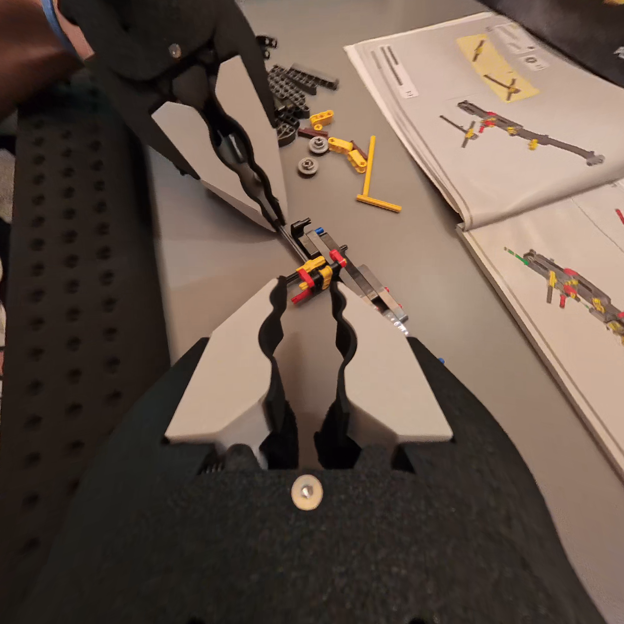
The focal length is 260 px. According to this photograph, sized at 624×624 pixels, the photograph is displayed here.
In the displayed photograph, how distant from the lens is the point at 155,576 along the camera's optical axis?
0.132ft

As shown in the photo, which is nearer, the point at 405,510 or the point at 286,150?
the point at 405,510

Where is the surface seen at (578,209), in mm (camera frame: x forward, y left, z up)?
(223, -228, 88)

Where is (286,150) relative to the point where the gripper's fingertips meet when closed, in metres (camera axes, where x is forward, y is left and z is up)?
(0.099, 0.023, 0.139)

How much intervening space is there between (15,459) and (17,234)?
0.159 meters

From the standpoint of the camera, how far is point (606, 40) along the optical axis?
0.861ft

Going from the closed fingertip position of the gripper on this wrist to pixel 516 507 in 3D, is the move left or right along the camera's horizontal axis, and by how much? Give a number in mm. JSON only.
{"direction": "right", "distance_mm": 41}

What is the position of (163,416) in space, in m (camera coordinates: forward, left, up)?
(0.068, 0.038, -0.027)

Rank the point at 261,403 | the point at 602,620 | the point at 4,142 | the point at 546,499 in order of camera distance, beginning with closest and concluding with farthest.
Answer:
the point at 602,620 → the point at 261,403 → the point at 546,499 → the point at 4,142

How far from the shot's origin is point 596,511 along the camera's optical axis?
0.522ft

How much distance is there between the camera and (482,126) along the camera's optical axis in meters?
0.252

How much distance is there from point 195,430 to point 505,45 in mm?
473

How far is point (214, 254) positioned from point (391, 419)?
195 mm

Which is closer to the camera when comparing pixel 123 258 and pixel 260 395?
pixel 260 395

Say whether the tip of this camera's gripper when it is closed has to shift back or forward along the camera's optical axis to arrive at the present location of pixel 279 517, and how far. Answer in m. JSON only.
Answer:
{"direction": "back", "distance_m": 0.106}

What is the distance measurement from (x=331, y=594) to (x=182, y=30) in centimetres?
23.3

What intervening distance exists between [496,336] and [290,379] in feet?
0.509

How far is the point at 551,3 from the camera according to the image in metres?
0.278

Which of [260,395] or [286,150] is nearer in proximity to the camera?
[260,395]

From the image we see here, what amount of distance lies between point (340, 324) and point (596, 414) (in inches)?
7.88

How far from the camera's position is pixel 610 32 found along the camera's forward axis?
0.846 feet

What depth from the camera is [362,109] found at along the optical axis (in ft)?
0.879

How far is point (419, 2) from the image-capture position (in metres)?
0.323

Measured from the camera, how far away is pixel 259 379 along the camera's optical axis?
3.07 inches

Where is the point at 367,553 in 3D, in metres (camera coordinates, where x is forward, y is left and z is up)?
(0.042, -0.009, -0.039)

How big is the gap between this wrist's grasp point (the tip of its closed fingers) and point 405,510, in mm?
118

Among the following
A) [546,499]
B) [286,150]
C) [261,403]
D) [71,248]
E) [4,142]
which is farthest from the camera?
[4,142]
